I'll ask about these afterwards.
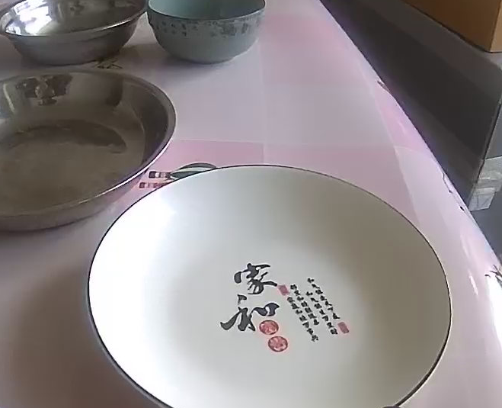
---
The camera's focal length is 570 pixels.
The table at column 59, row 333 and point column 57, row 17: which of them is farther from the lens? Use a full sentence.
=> Of the table at column 59, row 333 and point column 57, row 17, the one with the larger depth is point column 57, row 17.
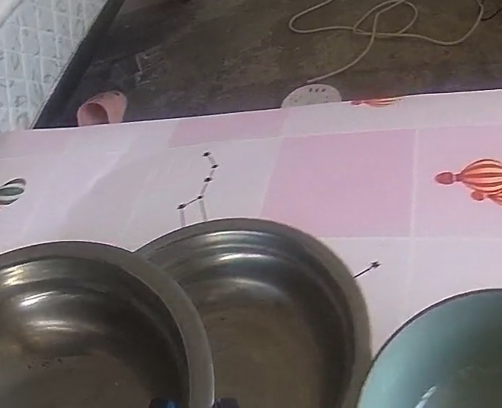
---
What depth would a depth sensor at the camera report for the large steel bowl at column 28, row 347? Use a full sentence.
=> From where the picture was taken, the large steel bowl at column 28, row 347 is about 0.20 meters away.
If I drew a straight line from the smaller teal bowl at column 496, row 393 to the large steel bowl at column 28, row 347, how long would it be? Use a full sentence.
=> The vector from the smaller teal bowl at column 496, row 393 to the large steel bowl at column 28, row 347 has a length of 0.20 meters.
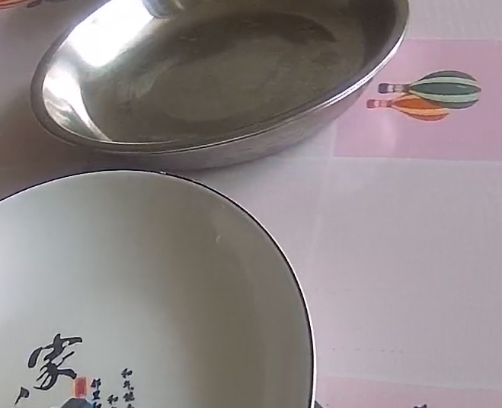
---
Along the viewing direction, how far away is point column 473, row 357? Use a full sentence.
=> The photo places point column 473, row 357 at a depth of 0.17 meters.
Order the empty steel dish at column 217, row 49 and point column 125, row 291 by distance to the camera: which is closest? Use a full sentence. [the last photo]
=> Comparing the empty steel dish at column 217, row 49 with point column 125, row 291, the nearer to the camera is point column 125, row 291.
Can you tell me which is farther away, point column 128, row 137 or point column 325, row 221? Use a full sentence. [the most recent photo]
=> Comparing point column 325, row 221 and point column 128, row 137, the more distant object is point column 128, row 137.
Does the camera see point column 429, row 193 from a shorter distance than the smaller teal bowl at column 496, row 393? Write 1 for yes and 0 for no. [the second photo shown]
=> 0
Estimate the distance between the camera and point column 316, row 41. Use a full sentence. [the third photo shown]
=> The photo places point column 316, row 41 at a depth of 0.31 meters.
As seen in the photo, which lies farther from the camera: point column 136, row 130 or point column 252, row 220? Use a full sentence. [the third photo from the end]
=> As for point column 136, row 130 and point column 252, row 220, the farther away is point column 136, row 130.
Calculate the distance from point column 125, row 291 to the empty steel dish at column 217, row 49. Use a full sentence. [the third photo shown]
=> Point column 125, row 291 and the empty steel dish at column 217, row 49 sit about 0.20 meters from each other.
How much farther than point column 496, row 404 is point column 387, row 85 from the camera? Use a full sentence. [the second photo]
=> From the viewpoint, point column 387, row 85 is farther than point column 496, row 404 by approximately 0.95 meters.
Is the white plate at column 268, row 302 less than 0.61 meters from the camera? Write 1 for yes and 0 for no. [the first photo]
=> 1
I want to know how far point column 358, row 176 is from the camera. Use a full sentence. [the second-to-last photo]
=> Point column 358, row 176 lies at roughly 0.38 meters from the camera.
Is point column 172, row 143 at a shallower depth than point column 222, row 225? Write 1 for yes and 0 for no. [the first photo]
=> 0
